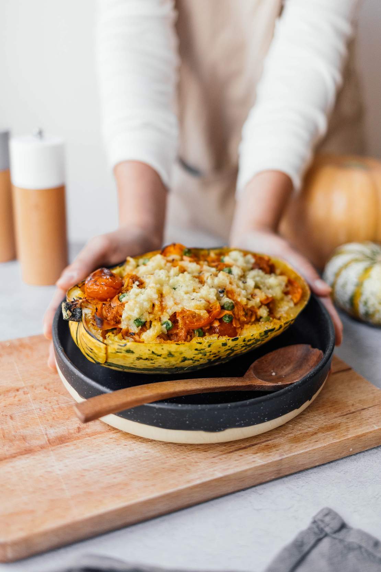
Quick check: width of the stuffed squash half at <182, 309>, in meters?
Approximately 0.104 m.
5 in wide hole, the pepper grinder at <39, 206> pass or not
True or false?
True.
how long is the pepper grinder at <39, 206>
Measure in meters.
Approximately 0.176 m.
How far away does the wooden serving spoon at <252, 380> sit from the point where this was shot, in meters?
Approximately 0.626 m.
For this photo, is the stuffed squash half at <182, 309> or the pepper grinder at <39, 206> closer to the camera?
The stuffed squash half.
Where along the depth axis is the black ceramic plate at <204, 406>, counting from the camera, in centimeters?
Approximately 57.6 cm.
